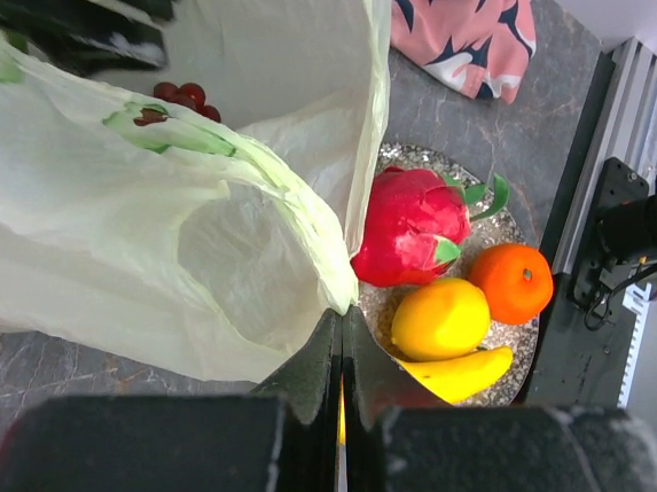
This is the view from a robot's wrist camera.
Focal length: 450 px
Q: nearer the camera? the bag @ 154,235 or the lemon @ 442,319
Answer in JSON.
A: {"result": "bag"}
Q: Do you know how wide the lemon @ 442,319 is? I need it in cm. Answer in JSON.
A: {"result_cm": 8.1}
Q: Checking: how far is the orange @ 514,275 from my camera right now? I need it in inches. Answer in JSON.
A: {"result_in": 15.2}
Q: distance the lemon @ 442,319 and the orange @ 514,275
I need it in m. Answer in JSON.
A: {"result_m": 0.087}
